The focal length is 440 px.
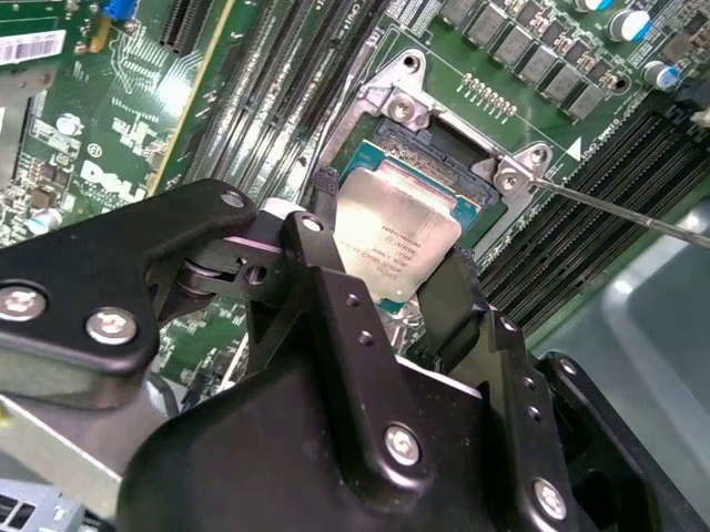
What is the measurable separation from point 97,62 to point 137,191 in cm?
4.7

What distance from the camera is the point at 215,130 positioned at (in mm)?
153

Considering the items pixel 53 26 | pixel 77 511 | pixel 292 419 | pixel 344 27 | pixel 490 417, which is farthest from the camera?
pixel 77 511

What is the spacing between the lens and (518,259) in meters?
0.18

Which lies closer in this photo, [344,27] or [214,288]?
[214,288]

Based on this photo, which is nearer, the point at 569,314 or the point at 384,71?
the point at 384,71

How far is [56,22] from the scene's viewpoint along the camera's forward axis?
0.11 meters

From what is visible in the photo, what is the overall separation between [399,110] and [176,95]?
7.7cm

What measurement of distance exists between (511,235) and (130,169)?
15.0cm

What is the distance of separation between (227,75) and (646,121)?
0.14 metres

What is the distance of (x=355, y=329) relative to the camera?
78 mm

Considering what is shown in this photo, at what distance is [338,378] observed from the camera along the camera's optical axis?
69mm

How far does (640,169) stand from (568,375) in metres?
0.09

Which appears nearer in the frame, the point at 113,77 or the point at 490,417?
the point at 490,417

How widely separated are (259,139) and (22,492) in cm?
20.9

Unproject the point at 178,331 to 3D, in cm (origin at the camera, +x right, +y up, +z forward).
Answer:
(-8.4, -3.3, 21.0)

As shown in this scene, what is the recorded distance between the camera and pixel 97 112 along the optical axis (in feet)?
0.51

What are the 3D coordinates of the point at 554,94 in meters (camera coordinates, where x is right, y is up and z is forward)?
(0.065, 0.054, 0.140)

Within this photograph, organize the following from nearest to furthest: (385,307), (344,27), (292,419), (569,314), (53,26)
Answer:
(292,419), (53,26), (344,27), (385,307), (569,314)

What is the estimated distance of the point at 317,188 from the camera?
0.13 m

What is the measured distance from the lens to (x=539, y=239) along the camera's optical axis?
0.17 meters

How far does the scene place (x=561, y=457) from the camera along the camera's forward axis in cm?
7.7

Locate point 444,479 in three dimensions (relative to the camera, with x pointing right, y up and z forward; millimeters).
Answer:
(14, -34, 68)
